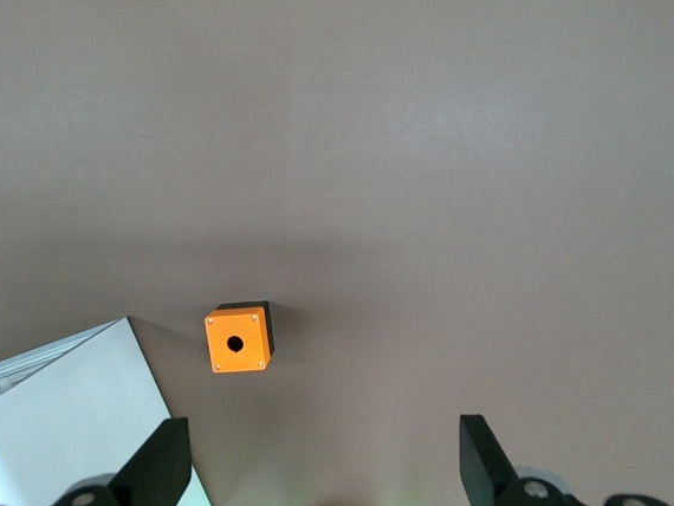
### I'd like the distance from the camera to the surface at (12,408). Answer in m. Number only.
0.430

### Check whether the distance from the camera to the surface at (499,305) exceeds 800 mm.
nope

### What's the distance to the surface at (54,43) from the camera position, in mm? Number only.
617

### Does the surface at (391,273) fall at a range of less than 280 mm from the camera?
nope

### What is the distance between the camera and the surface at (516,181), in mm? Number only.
600

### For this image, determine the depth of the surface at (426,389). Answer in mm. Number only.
666

